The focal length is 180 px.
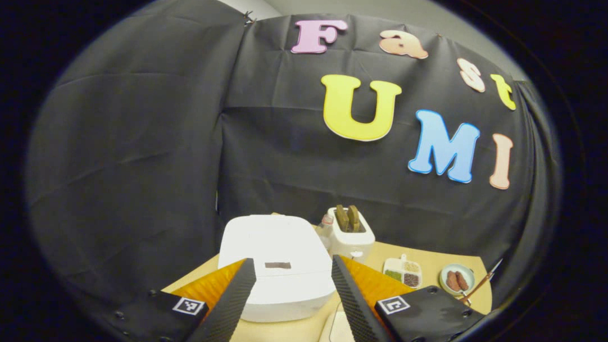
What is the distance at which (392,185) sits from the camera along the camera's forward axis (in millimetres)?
757

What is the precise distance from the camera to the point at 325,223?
1.845 ft

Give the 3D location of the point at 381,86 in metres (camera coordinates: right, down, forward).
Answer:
(0.354, -0.435, 0.675)

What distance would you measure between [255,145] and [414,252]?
98.6cm

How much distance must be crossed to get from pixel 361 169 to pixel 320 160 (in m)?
0.193

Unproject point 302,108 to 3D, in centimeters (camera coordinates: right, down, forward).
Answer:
(-0.6, -33.4, 79.9)

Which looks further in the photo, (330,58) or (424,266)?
(330,58)

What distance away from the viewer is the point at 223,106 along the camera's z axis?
90.0 centimetres

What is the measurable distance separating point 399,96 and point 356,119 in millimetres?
249

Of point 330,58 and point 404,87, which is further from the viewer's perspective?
point 330,58

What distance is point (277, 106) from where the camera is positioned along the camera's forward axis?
2.725 feet

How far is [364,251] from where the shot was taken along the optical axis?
1.644ft

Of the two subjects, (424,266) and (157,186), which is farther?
(157,186)

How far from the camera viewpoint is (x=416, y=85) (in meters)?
0.623

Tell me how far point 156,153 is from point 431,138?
1200 millimetres

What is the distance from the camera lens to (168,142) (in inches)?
24.35

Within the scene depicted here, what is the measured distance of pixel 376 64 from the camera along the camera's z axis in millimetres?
666

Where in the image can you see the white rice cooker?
(275, 247)
